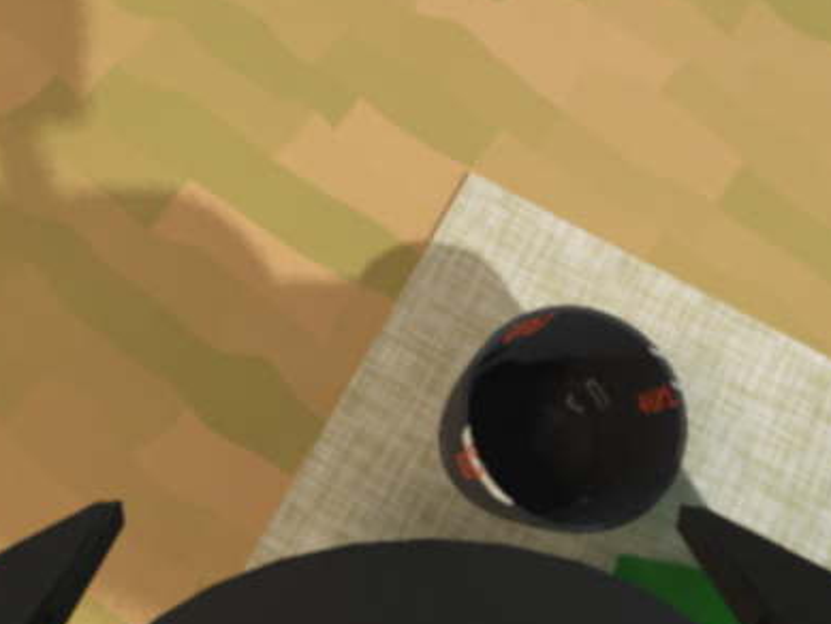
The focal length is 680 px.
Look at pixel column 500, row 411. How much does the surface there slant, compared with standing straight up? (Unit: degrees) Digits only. 90
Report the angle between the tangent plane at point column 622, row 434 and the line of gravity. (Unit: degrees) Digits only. 2
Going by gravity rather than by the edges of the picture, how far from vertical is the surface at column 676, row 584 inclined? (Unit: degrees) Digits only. 0
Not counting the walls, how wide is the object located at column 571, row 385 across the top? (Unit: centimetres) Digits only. 5.0
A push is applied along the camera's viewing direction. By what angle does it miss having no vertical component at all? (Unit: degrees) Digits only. 73
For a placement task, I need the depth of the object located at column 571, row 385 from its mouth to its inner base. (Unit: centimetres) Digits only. 5.7
